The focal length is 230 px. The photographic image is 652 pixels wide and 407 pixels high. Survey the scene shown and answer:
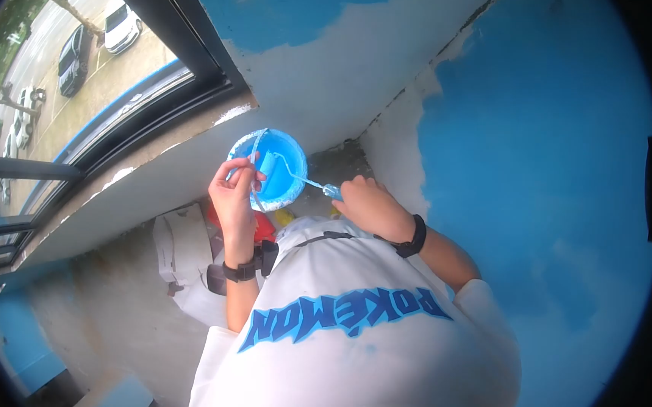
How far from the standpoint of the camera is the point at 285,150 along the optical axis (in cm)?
52.1

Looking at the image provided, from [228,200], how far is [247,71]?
0.22 m

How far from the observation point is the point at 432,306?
26.7 cm

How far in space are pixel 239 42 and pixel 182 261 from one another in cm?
187.8

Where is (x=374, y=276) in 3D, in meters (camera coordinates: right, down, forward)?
(0.074, 0.112, 0.338)

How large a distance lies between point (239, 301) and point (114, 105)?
683 mm

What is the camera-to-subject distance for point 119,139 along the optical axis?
432 millimetres

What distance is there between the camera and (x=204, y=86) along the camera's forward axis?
0.44m

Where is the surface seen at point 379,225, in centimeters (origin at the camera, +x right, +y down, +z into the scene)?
(8.0, 3.4, 34.2)

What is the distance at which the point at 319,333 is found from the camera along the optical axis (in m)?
0.24

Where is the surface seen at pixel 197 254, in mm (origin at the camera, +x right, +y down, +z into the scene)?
(-1019, 422, 1622)

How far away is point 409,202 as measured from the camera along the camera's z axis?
4.145ft

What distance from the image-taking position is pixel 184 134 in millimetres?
490

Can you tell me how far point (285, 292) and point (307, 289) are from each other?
1.51 inches

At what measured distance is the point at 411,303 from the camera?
0.27m

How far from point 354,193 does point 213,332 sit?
1.167 feet

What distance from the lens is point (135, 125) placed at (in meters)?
0.43
